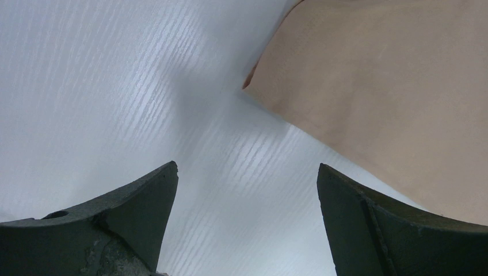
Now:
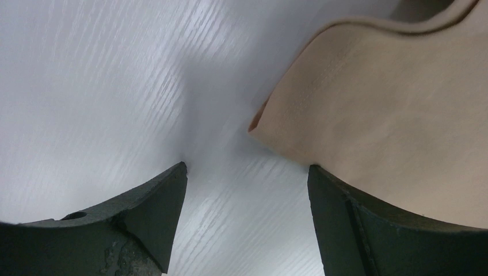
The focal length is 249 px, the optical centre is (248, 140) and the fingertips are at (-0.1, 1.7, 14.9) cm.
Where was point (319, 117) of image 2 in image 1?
[298, 77]
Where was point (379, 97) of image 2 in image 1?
[342, 58]
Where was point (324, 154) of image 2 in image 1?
[303, 109]
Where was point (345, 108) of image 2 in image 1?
[317, 69]
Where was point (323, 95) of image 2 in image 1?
[299, 58]
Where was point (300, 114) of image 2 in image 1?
[282, 74]
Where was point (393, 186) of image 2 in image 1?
[363, 135]
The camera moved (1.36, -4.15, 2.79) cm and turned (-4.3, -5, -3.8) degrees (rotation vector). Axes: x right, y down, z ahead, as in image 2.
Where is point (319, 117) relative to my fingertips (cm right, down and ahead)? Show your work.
In image 1: (298, 77)
Lens distortion: small
Corrected for the turn = (298, 77) rotated by (4.3, 5, 3.8) degrees = (327, 59)
Parallax in y = 59 - 117 = -58 px
Pixels from centre = 59 - 140 = -81 px
Depth = (focal length * move down - pixels from centre * move ahead) / parallax = (249 * (-4.15) - (-81) * 2.79) / (-58) = (-1033.35 - (-225.99)) / (-58) = -807.36 / (-58) = 13.9 cm
Right of the camera = (x - centre x) * depth / focal length = (319 - 248) * 13.9 / 249 = 4.0 cm
Down from the camera = (y - centre y) * depth / focal length = (117 - 140) * 13.9 / 249 = -1.3 cm
Offset = (right, down, depth) - fingertips = (4.0, -1.3, 13.9) - (-0.1, 1.7, 14.9) = (4.1, -3.0, -1.0) cm
Is that point where the fingertips would close? no
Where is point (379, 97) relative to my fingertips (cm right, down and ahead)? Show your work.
In image 1: (342, 58)
Lens distortion: small
Corrected for the turn = (342, 58) rotated by (4.3, 5, 3.8) degrees = (377, 41)
Parallax in y = 41 - 97 = -56 px
Pixels from centre = 41 - 140 = -99 px
Depth = (focal length * move down - pixels from centre * move ahead) / parallax = (249 * (-4.15) - (-99) * 2.79) / (-56) = (-1033.35 - (-276.21)) / (-56) = -757.14 / (-56) = 13.5 cm
Right of the camera = (x - centre x) * depth / focal length = (379 - 248) * 13.5 / 249 = 7.1 cm
Down from the camera = (y - centre y) * depth / focal length = (97 - 140) * 13.5 / 249 = -2.3 cm
Offset = (right, down, depth) - fingertips = (7.1, -2.3, 13.5) - (-0.1, 1.7, 14.9) = (7.2, -4.0, -1.4) cm
Is that point where the fingertips would close? no
